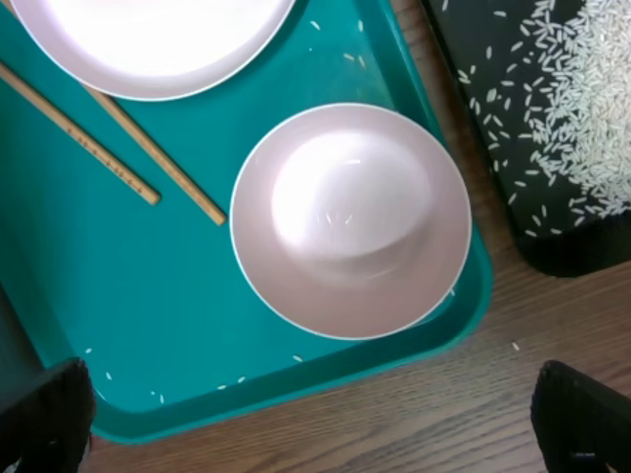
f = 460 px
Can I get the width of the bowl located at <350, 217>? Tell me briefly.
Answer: Best guess: 12cm.
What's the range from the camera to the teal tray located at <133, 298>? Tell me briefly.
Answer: That's 32cm.
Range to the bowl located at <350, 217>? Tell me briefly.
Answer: The camera is 27cm from the bowl located at <350, 217>.
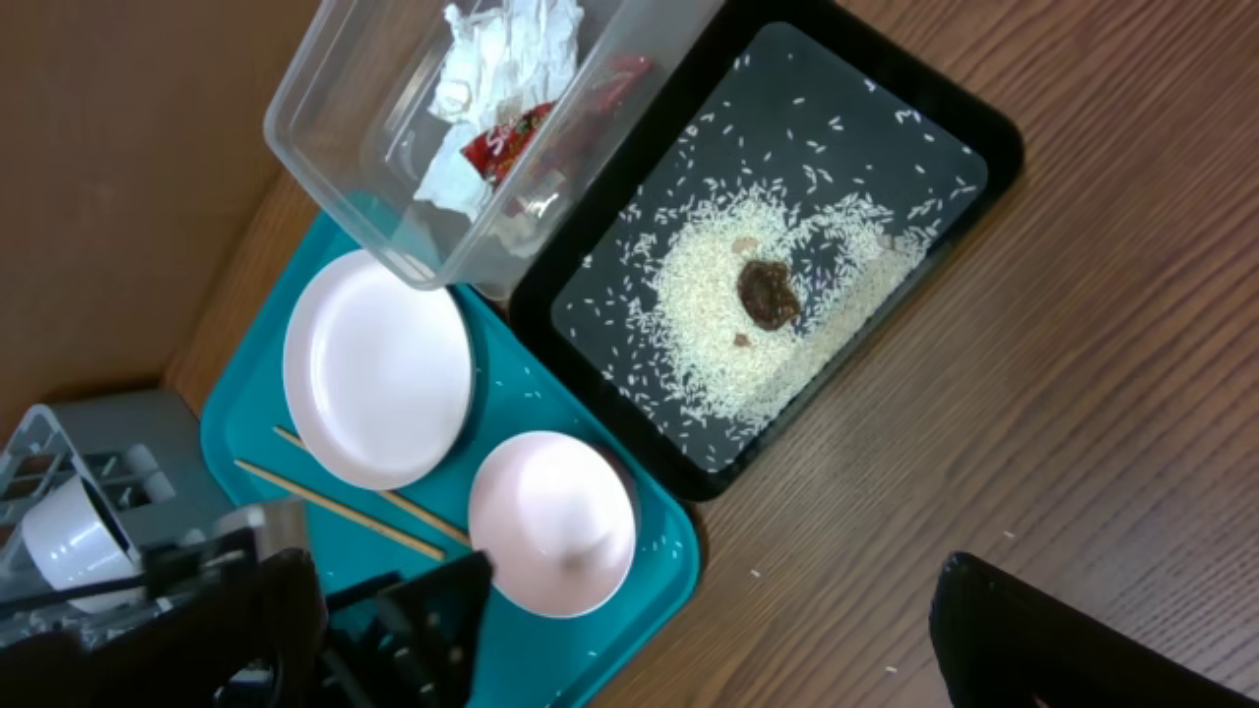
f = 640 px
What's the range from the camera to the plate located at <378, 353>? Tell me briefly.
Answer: That's 51cm.
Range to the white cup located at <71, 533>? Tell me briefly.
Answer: The camera is 48cm from the white cup located at <71, 533>.
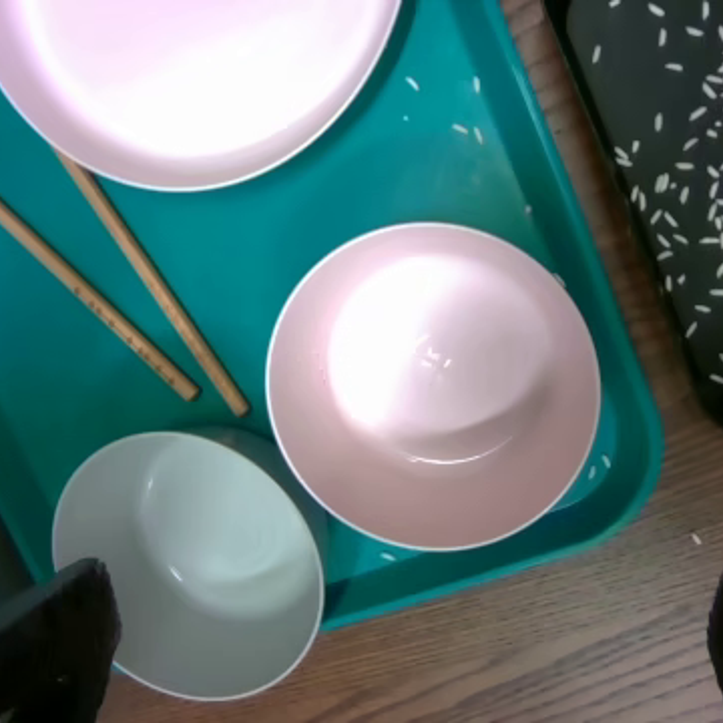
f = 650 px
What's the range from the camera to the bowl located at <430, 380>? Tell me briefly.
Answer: That's 28cm.
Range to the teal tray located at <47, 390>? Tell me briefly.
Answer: The camera is 32cm from the teal tray located at <47, 390>.
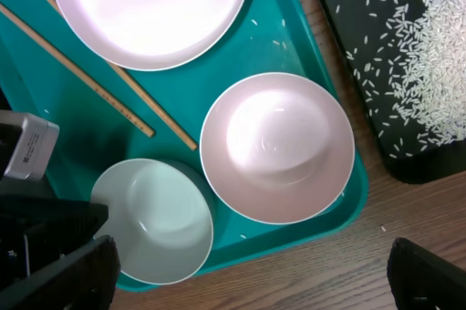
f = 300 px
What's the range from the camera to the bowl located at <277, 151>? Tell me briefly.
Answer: That's 28cm.
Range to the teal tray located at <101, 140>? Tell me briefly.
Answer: The camera is 31cm from the teal tray located at <101, 140>.
